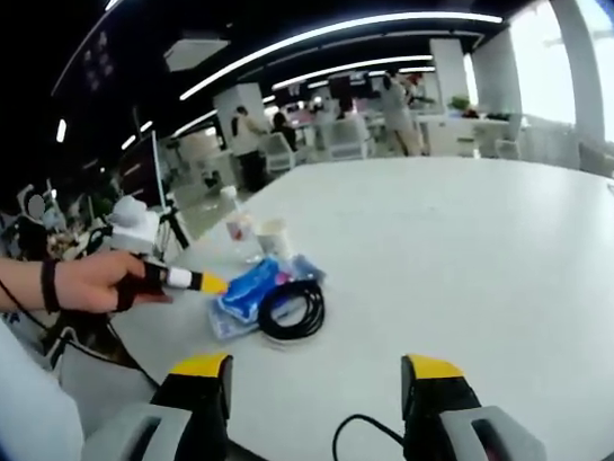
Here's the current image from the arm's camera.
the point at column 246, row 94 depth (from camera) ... 485.0cm
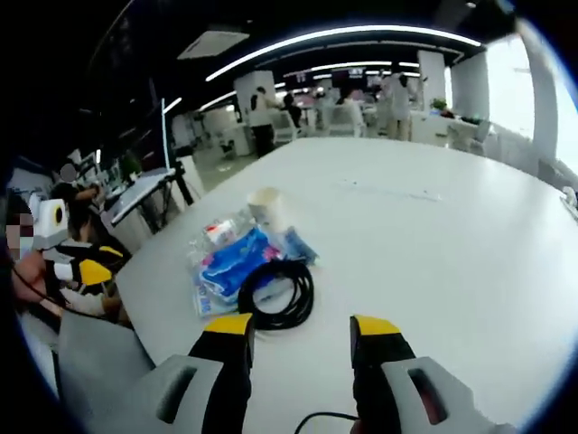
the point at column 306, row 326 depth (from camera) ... 22.2cm
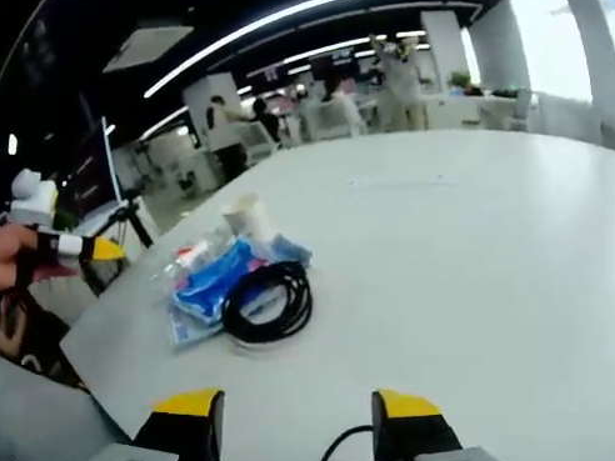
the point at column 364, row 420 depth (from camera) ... 16.0cm
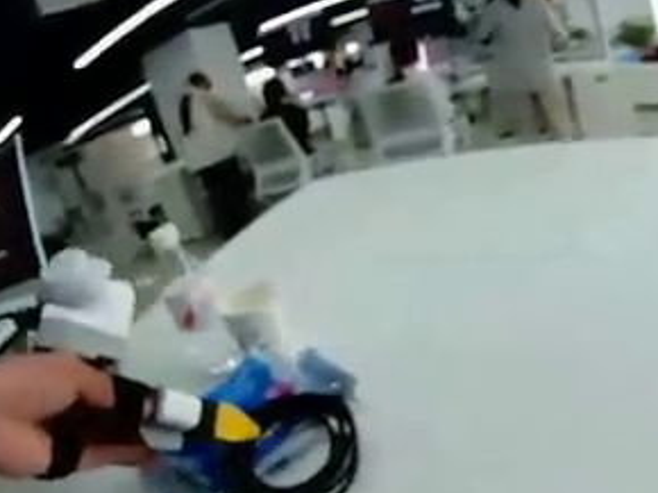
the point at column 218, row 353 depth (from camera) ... 52.4cm
